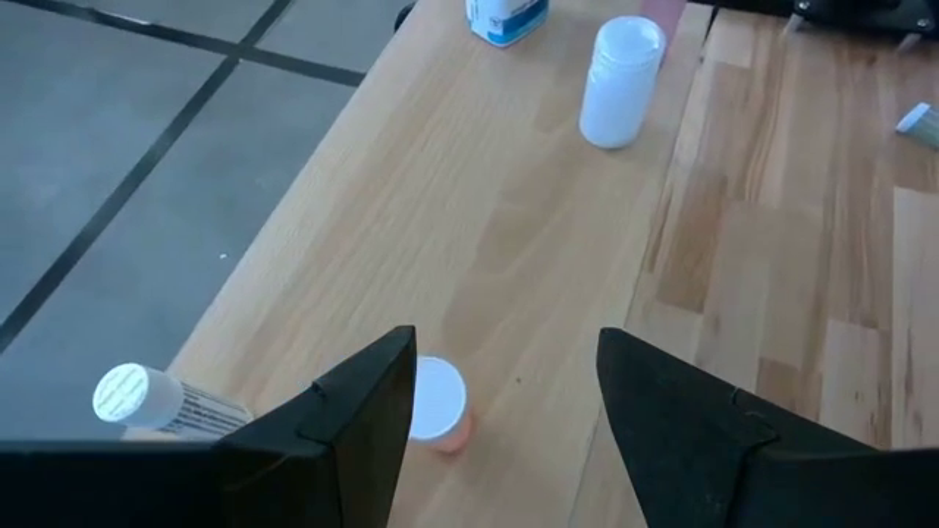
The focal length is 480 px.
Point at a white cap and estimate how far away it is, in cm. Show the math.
Location: (435, 418)
Endpoints: (435, 441), (444, 359)
Span in pixels = √((444 - 435)² + (441 - 359)²) = 82 px
Real span ≈ 2.6 cm
Distance = focal length · real span / span in pixels = 480 · 2.6 / 82 = 15.2 cm
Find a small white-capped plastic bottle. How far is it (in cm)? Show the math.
Location: (501, 31)
Endpoints: (468, 23), (540, 23)
Span in pixels = 540 - 468 = 72 px
Real span ≈ 4.7 cm
Distance = focal length · real span / span in pixels = 480 · 4.7 / 72 = 31.3 cm
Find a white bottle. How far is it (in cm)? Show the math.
Location: (631, 37)
Endpoints: (589, 74), (653, 91)
Span in pixels = √((653 - 589)² + (91 - 74)²) = 66 px
Real span ≈ 3.4 cm
Distance = focal length · real span / span in pixels = 480 · 3.4 / 66 = 24.7 cm
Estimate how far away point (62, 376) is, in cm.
129.0
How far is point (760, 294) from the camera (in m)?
0.376
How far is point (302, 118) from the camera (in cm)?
166.4
